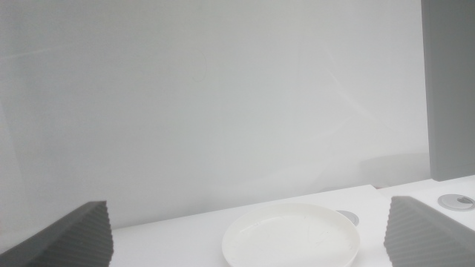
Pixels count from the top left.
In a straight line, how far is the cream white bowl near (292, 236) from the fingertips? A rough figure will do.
It's 40 centimeters.

